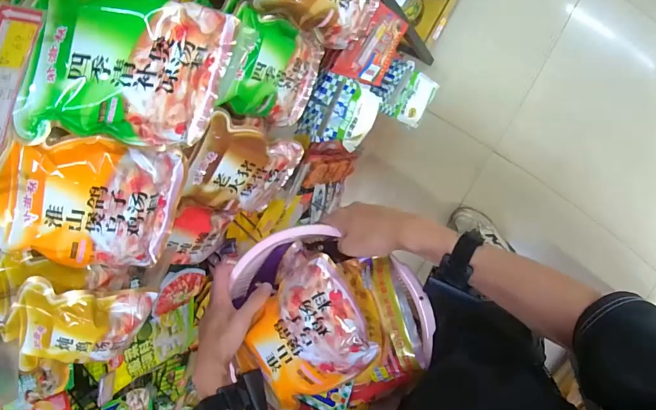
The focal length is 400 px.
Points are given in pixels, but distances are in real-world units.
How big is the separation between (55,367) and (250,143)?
0.537 metres

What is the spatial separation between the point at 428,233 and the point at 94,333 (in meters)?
0.385

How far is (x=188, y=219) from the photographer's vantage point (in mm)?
551

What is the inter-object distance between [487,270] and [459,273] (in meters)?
0.035

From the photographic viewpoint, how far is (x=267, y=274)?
0.580 metres

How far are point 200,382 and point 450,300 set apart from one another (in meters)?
0.327

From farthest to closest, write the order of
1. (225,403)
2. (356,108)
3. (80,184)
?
(356,108), (225,403), (80,184)

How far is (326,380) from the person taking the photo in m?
0.448

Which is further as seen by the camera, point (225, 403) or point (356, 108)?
point (356, 108)

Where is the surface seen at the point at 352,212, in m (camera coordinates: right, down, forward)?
(0.030, 0.009, 0.488)

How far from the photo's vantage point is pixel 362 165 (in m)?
1.343

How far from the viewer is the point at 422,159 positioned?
129.5 cm

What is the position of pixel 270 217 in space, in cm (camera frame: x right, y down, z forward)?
(-11.6, 2.3, 79.9)

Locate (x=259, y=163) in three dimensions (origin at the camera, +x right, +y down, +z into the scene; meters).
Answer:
(-0.090, -0.055, 0.516)

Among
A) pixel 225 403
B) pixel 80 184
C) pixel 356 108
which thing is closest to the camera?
pixel 80 184

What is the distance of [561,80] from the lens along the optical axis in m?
1.110

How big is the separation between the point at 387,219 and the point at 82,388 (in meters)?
0.877

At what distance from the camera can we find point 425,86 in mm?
1045

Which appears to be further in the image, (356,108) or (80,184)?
(356,108)

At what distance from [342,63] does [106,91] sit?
1.589 ft

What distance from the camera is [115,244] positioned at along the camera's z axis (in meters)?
0.372

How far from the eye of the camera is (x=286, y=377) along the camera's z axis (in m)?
0.464
